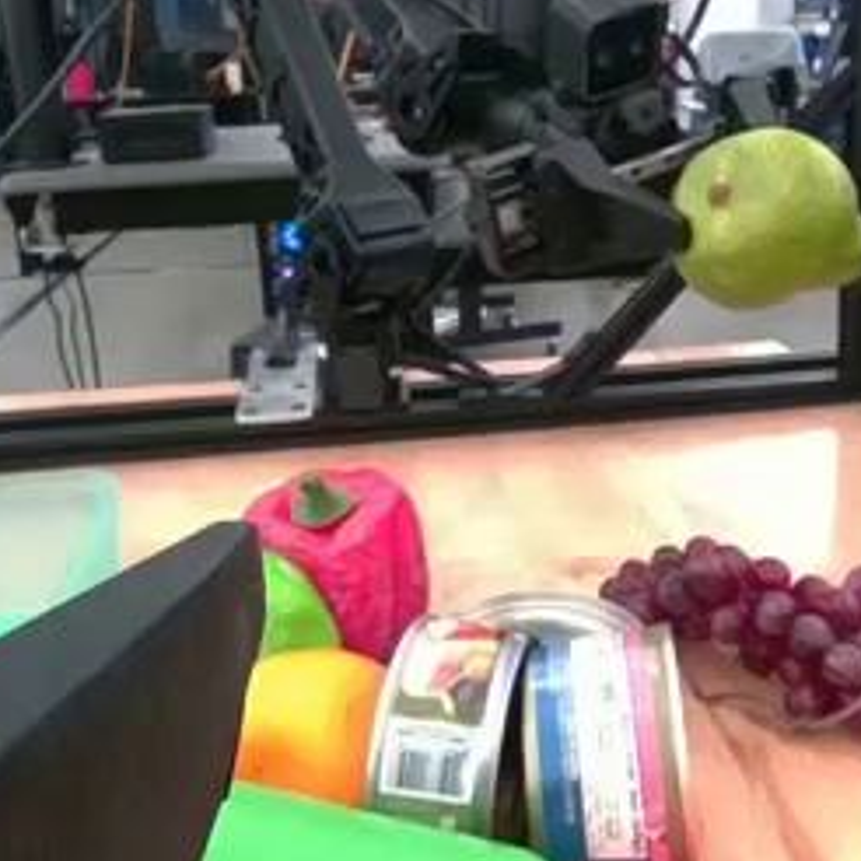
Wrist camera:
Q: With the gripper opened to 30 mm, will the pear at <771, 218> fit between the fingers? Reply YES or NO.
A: NO
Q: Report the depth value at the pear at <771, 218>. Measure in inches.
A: I'd say 17.8 in.
